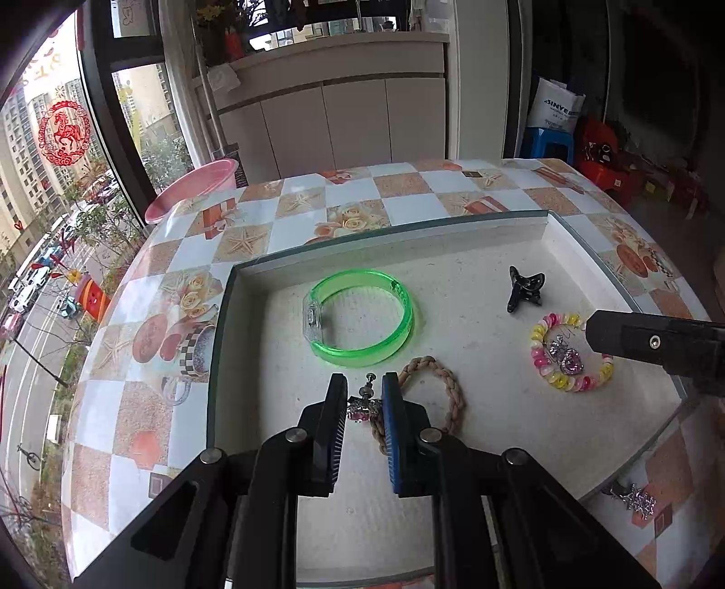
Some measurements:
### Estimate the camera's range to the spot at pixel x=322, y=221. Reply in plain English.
The distance between the lens and the spot at pixel x=322, y=221 is 28.5 centimeters.

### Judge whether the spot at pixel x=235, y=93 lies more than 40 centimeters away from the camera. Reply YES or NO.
YES

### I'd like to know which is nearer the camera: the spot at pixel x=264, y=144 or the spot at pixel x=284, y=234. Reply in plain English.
Of the spot at pixel x=264, y=144 and the spot at pixel x=284, y=234, nearest the camera position is the spot at pixel x=284, y=234.

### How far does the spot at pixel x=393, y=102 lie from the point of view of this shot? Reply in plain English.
Judging by eye, the spot at pixel x=393, y=102 is 103.1 centimeters from the camera.

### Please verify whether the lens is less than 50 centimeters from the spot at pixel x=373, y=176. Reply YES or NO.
YES

